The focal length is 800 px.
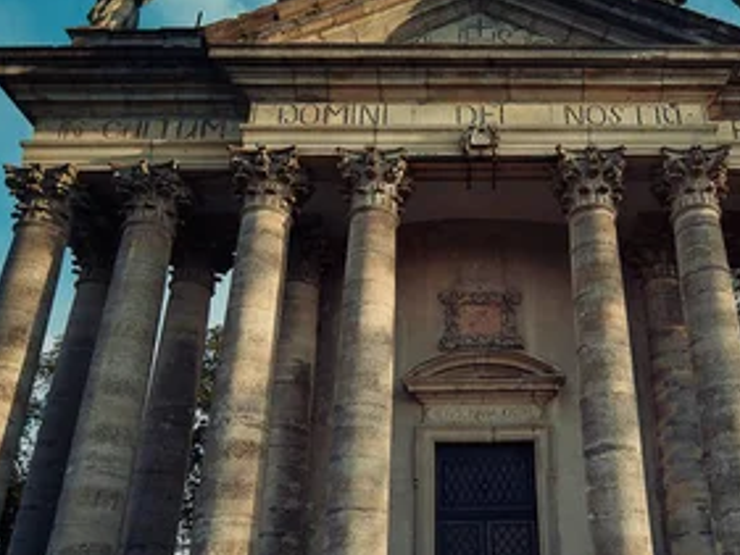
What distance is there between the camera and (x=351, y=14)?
53.2ft

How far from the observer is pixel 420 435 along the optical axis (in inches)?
628

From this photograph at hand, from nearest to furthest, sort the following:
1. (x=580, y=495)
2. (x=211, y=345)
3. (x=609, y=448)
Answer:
(x=609, y=448)
(x=580, y=495)
(x=211, y=345)

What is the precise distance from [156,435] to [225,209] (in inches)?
188

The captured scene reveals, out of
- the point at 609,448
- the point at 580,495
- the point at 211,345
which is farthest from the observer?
the point at 211,345

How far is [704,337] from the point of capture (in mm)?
12630

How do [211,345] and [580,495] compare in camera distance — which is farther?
[211,345]

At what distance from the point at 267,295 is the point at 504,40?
22.3ft

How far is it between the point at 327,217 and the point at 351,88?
9.82 ft

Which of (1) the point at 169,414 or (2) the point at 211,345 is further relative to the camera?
(2) the point at 211,345

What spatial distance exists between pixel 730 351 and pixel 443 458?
20.4ft

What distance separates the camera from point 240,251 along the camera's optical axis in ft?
47.2

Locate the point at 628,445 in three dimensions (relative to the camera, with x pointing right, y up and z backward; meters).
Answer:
(3.98, -2.59, -11.75)

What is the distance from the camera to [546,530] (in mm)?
14698

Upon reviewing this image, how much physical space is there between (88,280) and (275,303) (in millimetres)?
4996

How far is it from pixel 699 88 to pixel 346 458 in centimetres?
937

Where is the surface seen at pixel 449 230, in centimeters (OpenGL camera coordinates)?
(181, 104, -1805)

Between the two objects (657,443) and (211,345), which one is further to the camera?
(211,345)

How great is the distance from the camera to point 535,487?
50.0ft

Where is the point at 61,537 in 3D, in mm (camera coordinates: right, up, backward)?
(-4796, -4157, -13232)

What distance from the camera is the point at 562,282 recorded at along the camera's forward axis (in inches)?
683

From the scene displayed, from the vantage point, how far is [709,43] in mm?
14491

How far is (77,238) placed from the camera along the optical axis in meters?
17.1
